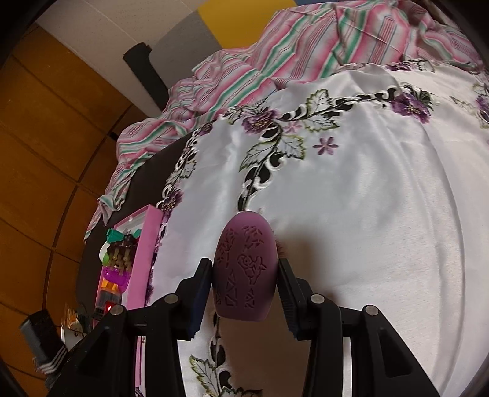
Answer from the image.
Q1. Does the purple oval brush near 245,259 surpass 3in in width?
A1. nope

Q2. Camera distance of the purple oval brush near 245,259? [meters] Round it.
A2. 0.11m or so.

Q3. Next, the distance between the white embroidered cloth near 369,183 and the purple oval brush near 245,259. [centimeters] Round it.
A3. I get 13cm.

